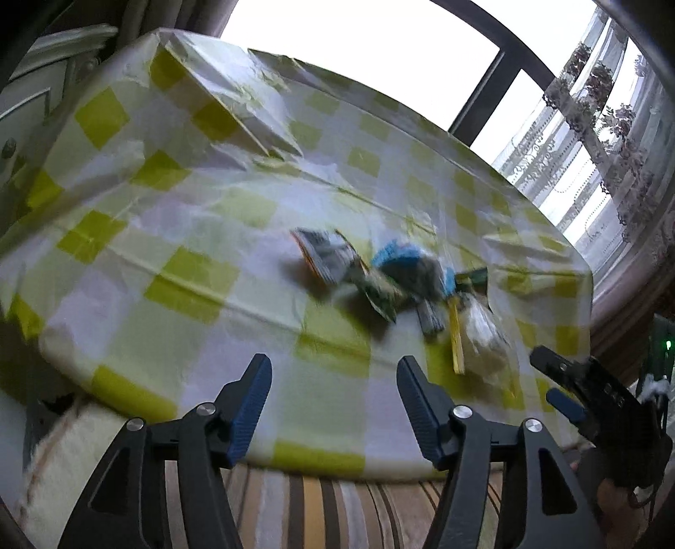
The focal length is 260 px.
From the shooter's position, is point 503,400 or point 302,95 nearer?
point 503,400

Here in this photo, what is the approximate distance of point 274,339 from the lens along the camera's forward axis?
0.17 meters

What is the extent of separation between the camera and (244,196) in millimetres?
252

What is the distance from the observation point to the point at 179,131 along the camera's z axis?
0.23 m

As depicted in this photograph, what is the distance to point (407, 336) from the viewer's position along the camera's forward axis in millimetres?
220

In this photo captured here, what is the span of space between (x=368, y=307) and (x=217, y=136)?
10.86 inches

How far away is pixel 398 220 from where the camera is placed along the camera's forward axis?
35.7 centimetres

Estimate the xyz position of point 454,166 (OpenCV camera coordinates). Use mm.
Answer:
(267, -273, 479)

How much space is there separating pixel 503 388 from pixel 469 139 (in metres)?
0.71

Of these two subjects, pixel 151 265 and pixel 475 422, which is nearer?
pixel 475 422

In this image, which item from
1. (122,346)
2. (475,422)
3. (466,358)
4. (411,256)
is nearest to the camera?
(475,422)

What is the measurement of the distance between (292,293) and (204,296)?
67mm

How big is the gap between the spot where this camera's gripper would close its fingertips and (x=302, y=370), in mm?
40

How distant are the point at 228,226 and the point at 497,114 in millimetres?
803

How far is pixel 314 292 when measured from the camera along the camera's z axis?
20.8 cm

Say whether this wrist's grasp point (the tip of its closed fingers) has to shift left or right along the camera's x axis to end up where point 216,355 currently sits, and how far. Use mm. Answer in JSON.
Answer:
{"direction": "left", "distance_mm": 70}

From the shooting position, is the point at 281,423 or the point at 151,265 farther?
the point at 151,265

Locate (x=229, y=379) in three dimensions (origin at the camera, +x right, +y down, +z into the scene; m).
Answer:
(-0.060, 0.051, 0.137)

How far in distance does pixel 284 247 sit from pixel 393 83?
0.66m

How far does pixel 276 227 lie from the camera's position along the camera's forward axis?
241mm

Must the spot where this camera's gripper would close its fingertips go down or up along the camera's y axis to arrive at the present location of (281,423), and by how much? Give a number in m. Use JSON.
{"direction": "down", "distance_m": 0.040}

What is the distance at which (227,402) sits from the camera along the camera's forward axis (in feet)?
0.25

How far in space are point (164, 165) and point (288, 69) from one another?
0.37m

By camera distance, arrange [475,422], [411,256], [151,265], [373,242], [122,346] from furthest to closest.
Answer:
[373,242], [411,256], [151,265], [122,346], [475,422]

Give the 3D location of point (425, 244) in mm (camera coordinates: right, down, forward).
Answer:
(133, -67, 352)

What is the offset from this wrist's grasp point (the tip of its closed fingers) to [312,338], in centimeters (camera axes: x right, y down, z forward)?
(-1.4, -0.2, 4.9)

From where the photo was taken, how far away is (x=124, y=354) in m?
0.11
